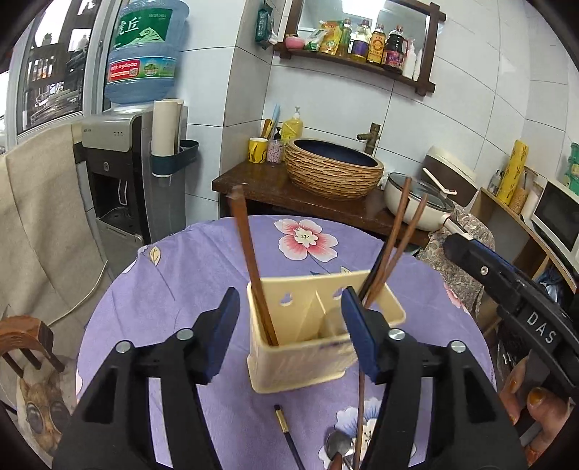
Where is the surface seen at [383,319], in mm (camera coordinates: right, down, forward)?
(39, 36, 82)

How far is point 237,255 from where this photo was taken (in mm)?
431

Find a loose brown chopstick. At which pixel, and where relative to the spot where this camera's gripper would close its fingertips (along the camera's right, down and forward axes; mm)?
[360, 416], offset (95, 209, 80)

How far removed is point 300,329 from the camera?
0.798ft

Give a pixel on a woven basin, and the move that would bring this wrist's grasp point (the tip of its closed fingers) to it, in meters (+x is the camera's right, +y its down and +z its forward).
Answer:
[333,169], offset (0.137, -0.232, 0.529)

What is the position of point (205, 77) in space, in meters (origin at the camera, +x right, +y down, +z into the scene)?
(-0.291, -0.540, 0.593)

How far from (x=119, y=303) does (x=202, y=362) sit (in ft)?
1.098

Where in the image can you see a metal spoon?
(340,449)

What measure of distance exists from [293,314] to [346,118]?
98.9 centimetres

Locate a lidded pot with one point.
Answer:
(416, 202)

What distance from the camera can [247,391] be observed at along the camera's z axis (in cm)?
22.8

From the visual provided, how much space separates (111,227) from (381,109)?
1277 millimetres

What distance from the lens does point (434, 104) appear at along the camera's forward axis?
77.9 cm

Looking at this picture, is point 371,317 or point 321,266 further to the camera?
point 321,266

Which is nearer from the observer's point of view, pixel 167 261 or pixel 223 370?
pixel 223 370

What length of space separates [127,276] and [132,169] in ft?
1.212

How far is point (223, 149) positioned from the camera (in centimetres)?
75.0

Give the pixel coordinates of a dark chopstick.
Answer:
(288, 434)

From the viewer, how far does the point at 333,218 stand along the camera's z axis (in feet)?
2.312

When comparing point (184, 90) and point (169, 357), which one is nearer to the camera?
point (169, 357)

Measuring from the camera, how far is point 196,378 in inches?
2.41

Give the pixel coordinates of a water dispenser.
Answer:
[134, 151]

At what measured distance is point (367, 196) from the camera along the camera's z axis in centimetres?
85.6
